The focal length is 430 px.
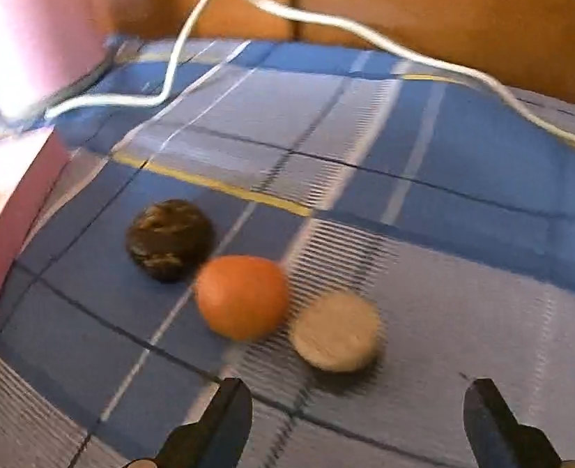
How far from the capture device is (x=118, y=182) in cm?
27.7

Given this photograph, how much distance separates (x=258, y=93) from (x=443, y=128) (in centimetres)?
15.1

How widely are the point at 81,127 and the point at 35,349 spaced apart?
21.7 cm

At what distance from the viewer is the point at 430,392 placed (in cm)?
15.9

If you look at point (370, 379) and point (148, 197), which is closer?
point (370, 379)

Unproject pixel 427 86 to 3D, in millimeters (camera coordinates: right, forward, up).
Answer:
(101, 295, 112)

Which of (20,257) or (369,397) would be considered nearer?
(369,397)

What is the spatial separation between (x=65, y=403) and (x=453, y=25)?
1.304ft

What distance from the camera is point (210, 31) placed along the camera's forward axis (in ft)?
1.51

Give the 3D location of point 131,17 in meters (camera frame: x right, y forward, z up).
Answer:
(-0.217, 0.496, 0.288)

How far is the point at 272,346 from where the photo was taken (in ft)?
0.60

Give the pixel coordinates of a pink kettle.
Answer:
(17, 0)

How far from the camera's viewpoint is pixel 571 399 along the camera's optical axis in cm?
14.3

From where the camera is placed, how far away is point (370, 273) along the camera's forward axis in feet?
0.67

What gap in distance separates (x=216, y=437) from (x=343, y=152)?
0.714 feet

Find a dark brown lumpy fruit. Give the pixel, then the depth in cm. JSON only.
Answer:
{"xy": [169, 241], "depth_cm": 20.7}

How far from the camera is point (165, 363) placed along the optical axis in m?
0.18

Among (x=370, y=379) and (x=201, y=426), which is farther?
(x=370, y=379)

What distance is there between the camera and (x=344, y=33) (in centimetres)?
38.5
